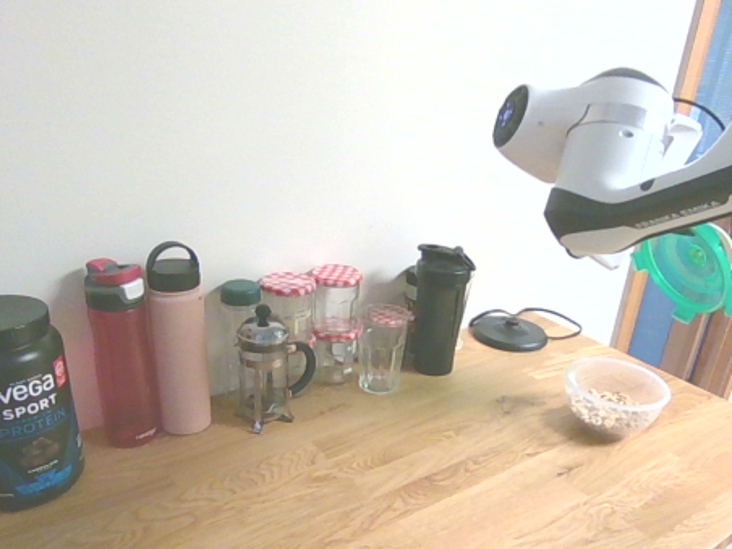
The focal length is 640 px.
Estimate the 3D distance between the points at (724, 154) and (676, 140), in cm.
30.1
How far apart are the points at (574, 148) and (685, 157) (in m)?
0.23
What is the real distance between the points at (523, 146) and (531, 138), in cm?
1.2
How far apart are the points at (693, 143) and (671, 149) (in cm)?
3.2
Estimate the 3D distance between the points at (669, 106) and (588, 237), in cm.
14.6
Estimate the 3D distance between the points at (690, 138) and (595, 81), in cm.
20.3
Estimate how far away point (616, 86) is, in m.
0.61
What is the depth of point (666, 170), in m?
0.77
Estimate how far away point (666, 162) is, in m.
0.77
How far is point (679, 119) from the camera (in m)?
0.73
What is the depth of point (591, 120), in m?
0.62
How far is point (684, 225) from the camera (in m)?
0.56
